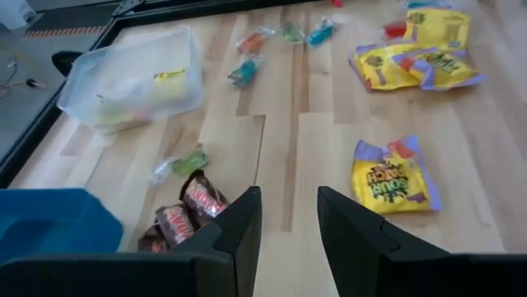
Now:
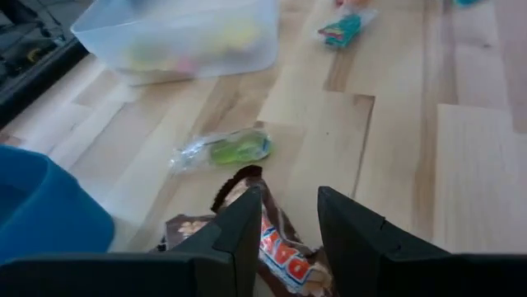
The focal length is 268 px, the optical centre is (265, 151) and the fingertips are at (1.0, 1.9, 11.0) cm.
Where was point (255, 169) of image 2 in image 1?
[199, 171]
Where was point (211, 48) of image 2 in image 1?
[159, 99]
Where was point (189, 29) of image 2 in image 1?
[142, 92]
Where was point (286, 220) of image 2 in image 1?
[220, 194]
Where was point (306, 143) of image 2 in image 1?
[227, 152]
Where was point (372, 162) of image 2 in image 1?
[264, 156]
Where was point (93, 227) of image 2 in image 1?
[112, 227]
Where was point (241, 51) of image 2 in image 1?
[180, 98]
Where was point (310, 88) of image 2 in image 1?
[227, 116]
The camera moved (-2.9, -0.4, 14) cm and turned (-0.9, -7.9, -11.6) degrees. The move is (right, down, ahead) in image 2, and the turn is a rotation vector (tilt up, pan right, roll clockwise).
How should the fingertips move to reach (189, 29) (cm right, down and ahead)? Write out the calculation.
Same point in image 1: (142, 92)
Lens distortion: small
Corrected for the turn = (142, 92) rotated by (0.9, 7.9, 11.6) degrees = (198, 72)
Disparity in y = 72 - 29 = 43 px
Pixels from centre = 72 - 151 = -79 px
Depth = (focal length * move down - pixels from centre * move ahead) / disparity = (268 * (-0.4) - (-79) * 14) / 43 = (-107.2 - (-1106)) / 43 = 998.8 / 43 = 23.2 cm
Right of the camera = (x - centre x) * depth / focal length = (189 - 265) * 23.2 / 268 = -6.6 cm
Down from the camera = (y - centre y) * depth / focal length = (29 - 151) * 23.2 / 268 = -10.6 cm
Offset = (right, down, depth) - fingertips = (-6.6, -10.6, 23.2) - (1.0, 1.9, 11.0) = (-7.6, -12.5, 12.2) cm
Between the fingers? no
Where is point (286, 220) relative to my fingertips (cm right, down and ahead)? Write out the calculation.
Same point in image 1: (220, 194)
Lens distortion: small
Corrected for the turn = (220, 194) rotated by (0.9, 7.9, 11.6) degrees = (250, 183)
Disparity in y = 183 - 220 = -37 px
Pixels from centre = 183 - 151 = 32 px
Depth = (focal length * move down - pixels from centre * move ahead) / disparity = (268 * (-0.4) - 32 * 14) / (-37) = (-107.2 - 448) / (-37) = -555.2 / (-37) = 15.0 cm
Right of the camera = (x - centre x) * depth / focal length = (286 - 265) * 15.0 / 268 = 1.2 cm
Down from the camera = (y - centre y) * depth / focal length = (220 - 151) * 15.0 / 268 = 3.9 cm
Offset = (right, down, depth) - fingertips = (1.2, 3.9, 15.0) - (1.0, 1.9, 11.0) = (0.2, 2.0, 4.0) cm
Between the fingers? no
